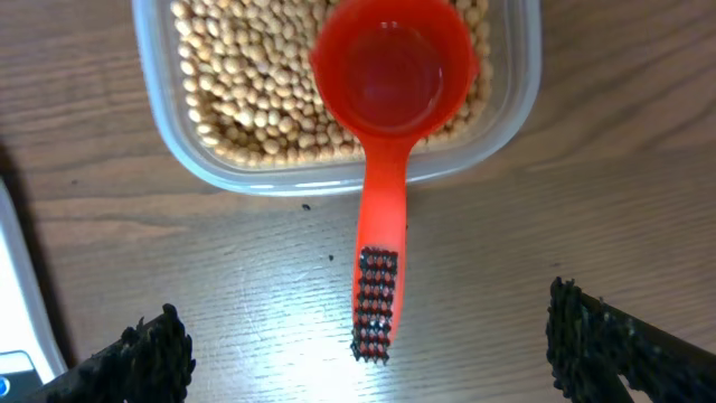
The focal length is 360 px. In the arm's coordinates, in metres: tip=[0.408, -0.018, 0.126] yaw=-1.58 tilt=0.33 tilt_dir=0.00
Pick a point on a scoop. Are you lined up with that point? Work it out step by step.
Scoop: at (394, 61)
Where the gripper would land: (355, 268)
Error right in the image ≈ 0.016 m
Error up in the image ≈ 0.088 m
Image right, in the arm's axes = (cos(yaw), sin(yaw)) = (cos(-1.58), sin(-1.58)) = (-0.009, -1.000)
Image up, in the arm's axes = (-sin(yaw), cos(yaw)) = (1.000, -0.009)
Move = error right × image right + error up × image up = 0.016 × (-0.009, -1.000) + 0.088 × (1.000, -0.009) = (0.088, -0.017) m
New position = tip + move = (0.408, -0.018) + (0.088, -0.017) = (0.496, -0.035) m
Length of the move = √(0.088² + (-0.017)²) = 0.090 m
Lined up (within 0.02 m)? 0.090 ≥ 0.02, so no
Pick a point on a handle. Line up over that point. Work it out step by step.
Handle: at (382, 222)
Where the gripper would land: (355, 268)
Error right in the image ≈ 0.011 m
Error up in the image ≈ 0.020 m
Image right, in the arm's axes = (cos(yaw), sin(yaw)) = (cos(-1.58), sin(-1.58)) = (-0.009, -1.000)
Image up, in the arm's axes = (-sin(yaw), cos(yaw)) = (1.000, -0.009)
Move = error right × image right + error up × image up = 0.011 × (-0.009, -1.000) + 0.020 × (1.000, -0.009) = (0.020, -0.011) m
New position = tip + move = (0.408, -0.018) + (0.020, -0.011) = (0.428, -0.029) m
Length of the move = √(0.020² + (-0.011)²) = 0.023 m
Lined up before moving (within 0.02 m)? 0.023 ≥ 0.02, so no
